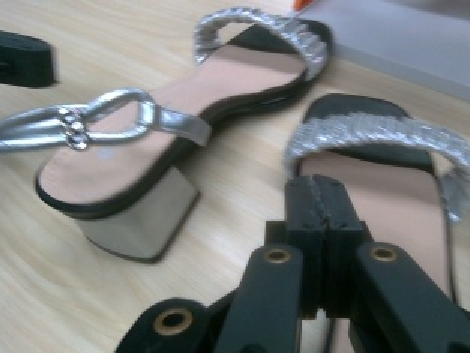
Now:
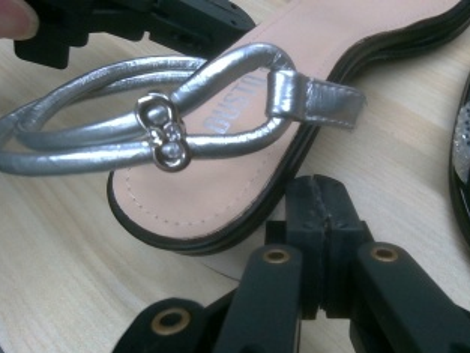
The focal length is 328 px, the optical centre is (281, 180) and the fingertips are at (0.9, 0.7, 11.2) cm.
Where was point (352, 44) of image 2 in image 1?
[217, 99]
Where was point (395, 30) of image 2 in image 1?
[252, 93]
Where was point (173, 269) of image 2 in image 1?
[82, 257]
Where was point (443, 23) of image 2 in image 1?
[287, 90]
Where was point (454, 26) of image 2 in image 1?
[296, 92]
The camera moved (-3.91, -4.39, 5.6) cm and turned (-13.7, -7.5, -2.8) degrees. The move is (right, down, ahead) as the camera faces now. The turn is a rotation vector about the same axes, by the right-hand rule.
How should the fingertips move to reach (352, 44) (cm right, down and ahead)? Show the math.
In image 1: (217, 99)
Lens distortion: small
Without the rotation = (217, 99) rotated by (13.7, 7.5, 2.8) degrees = (263, 9)
Disparity in x = 263 - 352 = -89 px
Pixels from centre = 263 - 281 = -18 px
Depth = (focal length * move right - pixels from centre * move ahead) / disparity = (328 * (-3.91) - (-18) * 5.6) / (-89) = (-1282.48 - (-100.8)) / (-89) = -1181.68 / (-89) = 13.3 cm
Right of the camera = (x - centre x) * depth / focal length = (352 - 281) * 13.3 / 328 = 2.9 cm
Down from the camera = (y - centre y) * depth / focal length = (44 - 180) * 13.3 / 328 = -5.5 cm
From the fingertips = (right, down, depth) - fingertips = (2.9, -5.5, 13.3) - (0.9, 0.7, 11.2) = (2.0, -6.2, 2.1) cm
Between the fingers? no
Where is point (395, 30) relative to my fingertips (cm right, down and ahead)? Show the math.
In image 1: (252, 93)
Lens distortion: small
Without the rotation = (252, 93) rotated by (13.7, 7.5, 2.8) degrees = (301, 1)
Disparity in x = 301 - 395 = -94 px
Pixels from centre = 301 - 281 = 20 px
Depth = (focal length * move right - pixels from centre * move ahead) / disparity = (328 * (-3.91) - 20 * 5.6) / (-94) = (-1282.48 - 112) / (-94) = -1394.48 / (-94) = 14.8 cm
Right of the camera = (x - centre x) * depth / focal length = (395 - 281) * 14.8 / 328 = 5.1 cm
Down from the camera = (y - centre y) * depth / focal length = (30 - 180) * 14.8 / 328 = -6.8 cm
From the fingertips = (right, down, depth) - fingertips = (5.1, -6.8, 14.8) - (0.9, 0.7, 11.2) = (4.2, -7.5, 3.6) cm
Between the fingers? no
